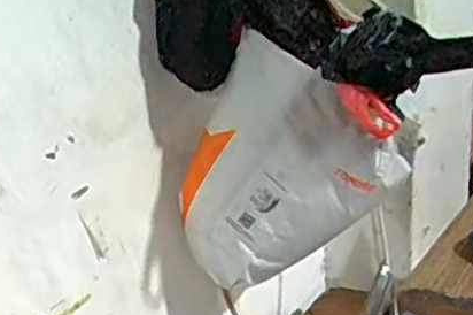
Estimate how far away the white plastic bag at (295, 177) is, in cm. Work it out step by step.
Edges: (338, 91), (188, 246)
Physical span: about 25.5 cm
Span in the image = sqrt((338 - 188)^2 + (246 - 91)^2) = 216 px
Focal length: about 690 px
Distance = focal length * physical span / span in the image = 690 * 25.5 / 216 = 81.5 cm
